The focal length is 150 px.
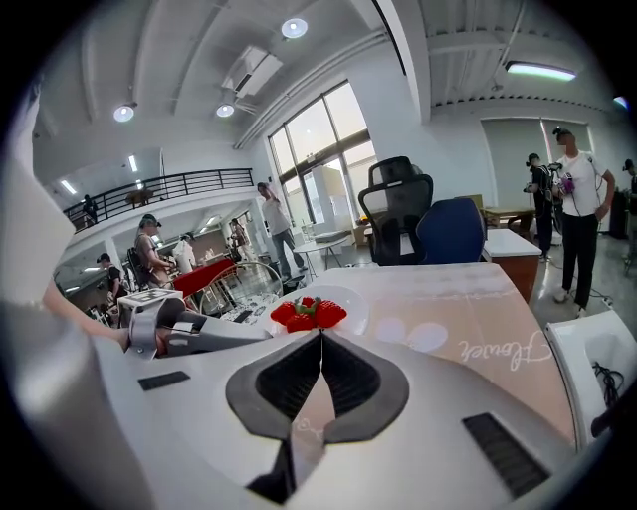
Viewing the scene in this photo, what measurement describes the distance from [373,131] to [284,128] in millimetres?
3201

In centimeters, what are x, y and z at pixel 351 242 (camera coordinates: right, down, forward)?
(76.3, -32.3, 372.1)

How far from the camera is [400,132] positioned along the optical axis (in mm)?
2417

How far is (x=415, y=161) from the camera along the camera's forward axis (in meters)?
2.507

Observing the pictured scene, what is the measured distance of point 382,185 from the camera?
888 mm

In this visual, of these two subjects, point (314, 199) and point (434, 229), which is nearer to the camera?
point (434, 229)

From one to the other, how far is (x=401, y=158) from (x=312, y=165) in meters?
4.041

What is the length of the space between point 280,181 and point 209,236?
11.948 ft

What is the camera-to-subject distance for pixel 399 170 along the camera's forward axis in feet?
2.684

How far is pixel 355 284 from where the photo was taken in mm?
473

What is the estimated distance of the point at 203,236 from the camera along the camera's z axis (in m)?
5.119

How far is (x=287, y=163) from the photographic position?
459.1 cm

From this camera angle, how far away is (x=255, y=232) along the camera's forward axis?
16.815 feet

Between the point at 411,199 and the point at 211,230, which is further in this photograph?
the point at 211,230

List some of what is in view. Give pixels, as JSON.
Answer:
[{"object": "railed mezzanine", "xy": [170, 183]}]

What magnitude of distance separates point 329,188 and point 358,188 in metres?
1.227

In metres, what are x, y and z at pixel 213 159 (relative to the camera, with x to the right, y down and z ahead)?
(-3.759, -3.325, 4.036)

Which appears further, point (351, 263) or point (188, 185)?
point (188, 185)
